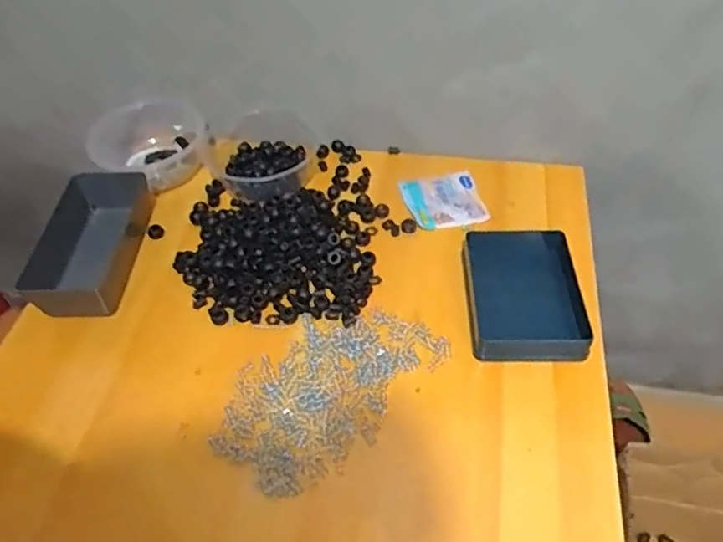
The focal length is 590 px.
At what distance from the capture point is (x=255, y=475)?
0.489m

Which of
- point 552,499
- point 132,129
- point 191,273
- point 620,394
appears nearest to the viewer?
point 552,499

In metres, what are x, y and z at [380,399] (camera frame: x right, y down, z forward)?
(0.017, 0.116, 0.531)

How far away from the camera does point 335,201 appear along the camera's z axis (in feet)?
2.282

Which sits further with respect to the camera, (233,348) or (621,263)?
(621,263)

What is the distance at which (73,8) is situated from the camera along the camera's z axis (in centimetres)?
61.0

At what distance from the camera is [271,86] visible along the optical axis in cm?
71.4

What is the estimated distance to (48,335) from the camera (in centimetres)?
57.0

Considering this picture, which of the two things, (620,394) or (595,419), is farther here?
(620,394)

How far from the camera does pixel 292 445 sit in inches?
19.73

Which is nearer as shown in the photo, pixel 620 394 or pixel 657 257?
pixel 657 257

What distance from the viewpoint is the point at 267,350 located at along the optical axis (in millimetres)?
565

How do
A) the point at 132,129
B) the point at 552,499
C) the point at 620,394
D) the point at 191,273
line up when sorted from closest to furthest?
the point at 552,499 → the point at 191,273 → the point at 132,129 → the point at 620,394

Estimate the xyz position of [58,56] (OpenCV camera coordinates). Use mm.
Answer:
(-360, -255, 700)

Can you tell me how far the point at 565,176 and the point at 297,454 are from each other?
1.508 feet

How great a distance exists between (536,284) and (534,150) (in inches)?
8.57

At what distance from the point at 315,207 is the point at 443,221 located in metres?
0.148

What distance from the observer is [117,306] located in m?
0.597

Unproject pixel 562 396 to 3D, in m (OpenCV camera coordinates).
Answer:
(0.182, 0.113, 0.530)

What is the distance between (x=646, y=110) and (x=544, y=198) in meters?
0.161

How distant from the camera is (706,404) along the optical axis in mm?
1090

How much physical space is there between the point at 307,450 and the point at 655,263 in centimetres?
60.7

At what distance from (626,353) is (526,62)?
58.5 centimetres
